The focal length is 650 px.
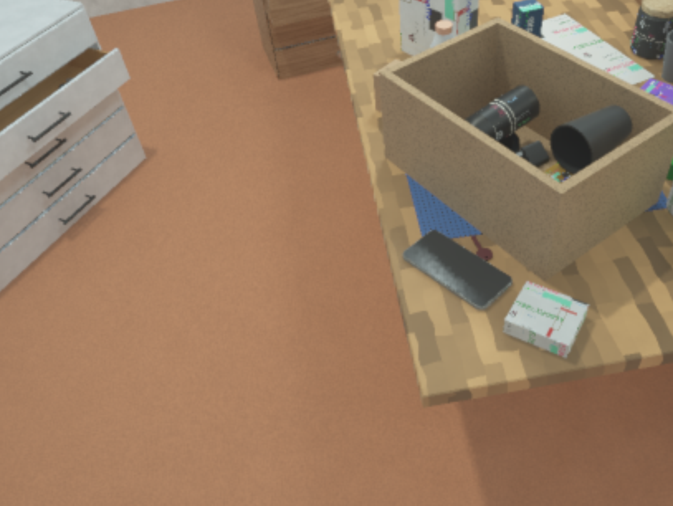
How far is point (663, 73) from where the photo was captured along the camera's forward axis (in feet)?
3.983

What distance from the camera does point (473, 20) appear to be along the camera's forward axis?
4.093ft

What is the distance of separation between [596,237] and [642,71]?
0.512m

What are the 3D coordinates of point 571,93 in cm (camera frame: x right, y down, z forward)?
(38.2, -26.0, 102.7)

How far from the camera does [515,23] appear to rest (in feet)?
3.606

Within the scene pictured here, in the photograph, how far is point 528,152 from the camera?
98.7 cm

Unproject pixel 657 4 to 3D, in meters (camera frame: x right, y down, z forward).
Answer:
(0.624, -0.485, 1.216)

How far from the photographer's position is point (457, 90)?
1133 millimetres

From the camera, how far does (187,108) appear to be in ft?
8.713

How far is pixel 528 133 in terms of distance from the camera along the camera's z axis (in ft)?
3.761

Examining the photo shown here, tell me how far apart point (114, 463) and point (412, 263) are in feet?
3.446

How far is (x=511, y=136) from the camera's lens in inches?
42.07

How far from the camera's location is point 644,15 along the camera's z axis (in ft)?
4.025

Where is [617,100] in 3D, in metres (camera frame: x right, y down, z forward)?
(0.427, -0.233, 0.953)
